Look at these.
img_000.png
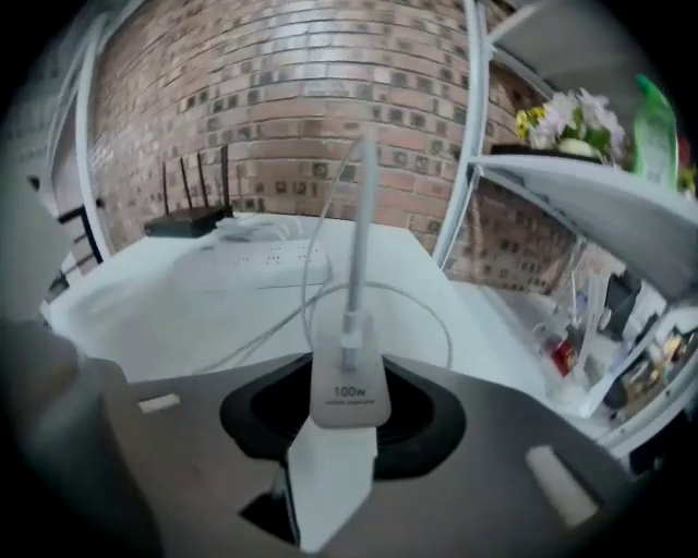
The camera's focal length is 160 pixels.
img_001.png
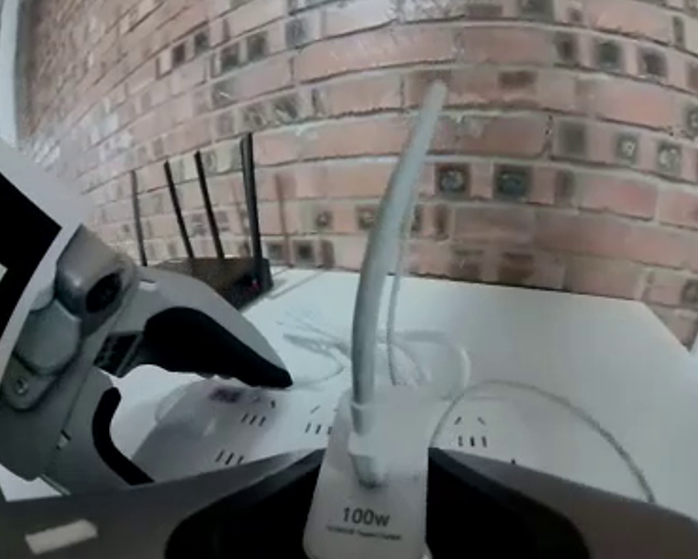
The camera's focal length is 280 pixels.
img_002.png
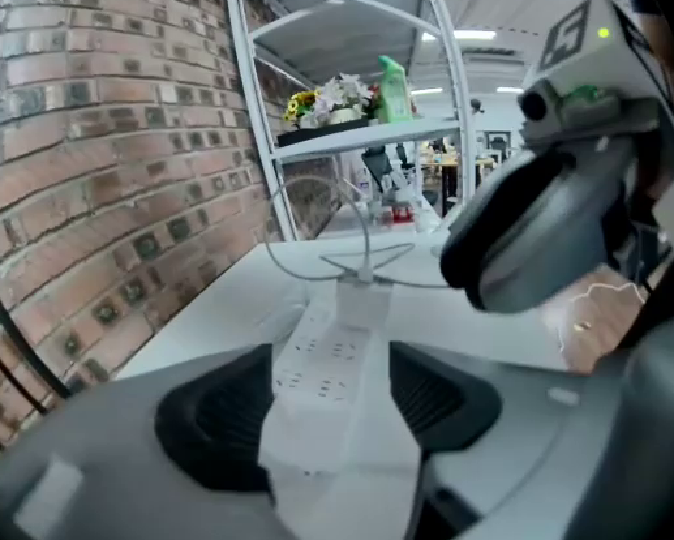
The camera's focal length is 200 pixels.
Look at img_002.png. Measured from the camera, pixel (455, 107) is 13.5 inches away.
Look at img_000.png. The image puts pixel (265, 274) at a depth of 8.4 inches.
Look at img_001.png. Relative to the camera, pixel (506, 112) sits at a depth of 11.9 inches.
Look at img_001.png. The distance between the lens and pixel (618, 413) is 5.6 inches.
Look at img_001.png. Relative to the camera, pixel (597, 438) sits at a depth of 5.1 inches.
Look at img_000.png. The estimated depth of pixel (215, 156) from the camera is 15.7 inches.
